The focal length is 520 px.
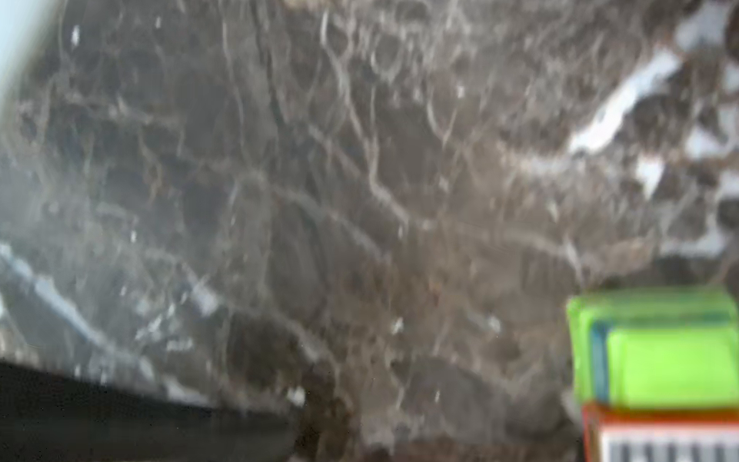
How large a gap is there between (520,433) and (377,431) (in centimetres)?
3.3

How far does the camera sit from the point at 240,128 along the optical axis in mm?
140

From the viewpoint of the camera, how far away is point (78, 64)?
6.25 inches

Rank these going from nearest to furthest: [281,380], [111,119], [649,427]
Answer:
[649,427], [281,380], [111,119]

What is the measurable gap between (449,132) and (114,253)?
9.6 centimetres

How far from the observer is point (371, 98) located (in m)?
0.13

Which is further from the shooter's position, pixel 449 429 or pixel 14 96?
pixel 14 96

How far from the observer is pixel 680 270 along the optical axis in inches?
4.04

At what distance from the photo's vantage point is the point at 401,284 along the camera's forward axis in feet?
0.40

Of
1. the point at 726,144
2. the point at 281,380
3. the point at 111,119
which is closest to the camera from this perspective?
the point at 726,144

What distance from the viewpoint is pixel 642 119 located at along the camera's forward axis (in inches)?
4.28

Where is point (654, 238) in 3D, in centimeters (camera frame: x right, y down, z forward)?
(6.0, 0.2, 10.5)

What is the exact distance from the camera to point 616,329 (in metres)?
0.08

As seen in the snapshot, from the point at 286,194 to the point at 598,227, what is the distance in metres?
0.07

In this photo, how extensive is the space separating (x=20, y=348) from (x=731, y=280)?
0.19m

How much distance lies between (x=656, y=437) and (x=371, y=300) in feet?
0.23

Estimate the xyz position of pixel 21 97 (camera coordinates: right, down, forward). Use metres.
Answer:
(-0.101, -0.035, 0.164)

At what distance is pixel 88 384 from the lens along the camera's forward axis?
9.4 centimetres

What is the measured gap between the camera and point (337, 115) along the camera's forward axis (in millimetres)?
131

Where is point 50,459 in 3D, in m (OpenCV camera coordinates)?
(-0.053, 0.036, 0.085)

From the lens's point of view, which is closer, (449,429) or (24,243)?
(449,429)

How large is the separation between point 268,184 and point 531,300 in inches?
2.76

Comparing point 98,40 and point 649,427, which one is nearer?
point 649,427
